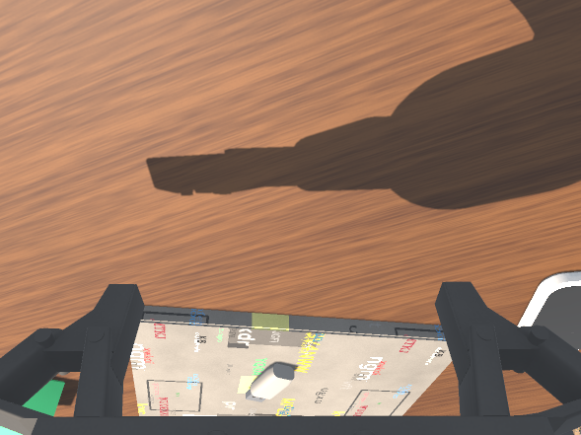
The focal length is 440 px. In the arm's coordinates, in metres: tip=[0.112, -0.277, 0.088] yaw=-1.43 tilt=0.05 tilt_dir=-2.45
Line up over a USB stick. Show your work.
USB stick: pixel (270, 383)
Going straight down, the gripper lands at: (284, 188)
Error right in the image ≈ -0.010 m
Error up in the image ≈ -0.140 m
Image right, in the arm's axes = (cos(yaw), sin(yaw)) = (cos(-1.43), sin(-1.43)) = (0.140, -0.990)
Image up, in the arm's axes = (-sin(yaw), cos(yaw)) = (0.990, 0.140)
Move = error right × image right + error up × image up = -0.010 × (0.140, -0.990) + (-0.140) × (0.990, 0.140) = (-0.140, -0.010) m
Target = tip + move = (0.112, -0.277) + (-0.140, -0.010) = (-0.028, -0.287) m
Distance to move = √((-0.140)² + (-0.010)²) = 0.140 m
Lined up before the move (within 0.02 m)? 0.140 ≥ 0.02, so no
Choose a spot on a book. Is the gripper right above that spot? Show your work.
Book: pixel (316, 348)
Going straight down, the gripper lands at: (284, 188)
Error right in the image ≈ 0.018 m
Error up in the image ≈ -0.119 m
Image right, in the arm's axes = (cos(yaw), sin(yaw)) = (cos(-1.43), sin(-1.43)) = (0.140, -0.990)
Image up, in the arm's axes = (-sin(yaw), cos(yaw)) = (0.990, 0.140)
Move = error right × image right + error up × image up = 0.018 × (0.140, -0.990) + (-0.119) × (0.990, 0.140) = (-0.115, -0.034) m
Target = tip + move = (0.112, -0.277) + (-0.115, -0.034) = (-0.003, -0.311) m
Distance to move = √((-0.115)² + (-0.034)²) = 0.120 m
Lined up (within 0.02 m)? 0.120 ≥ 0.02, so no
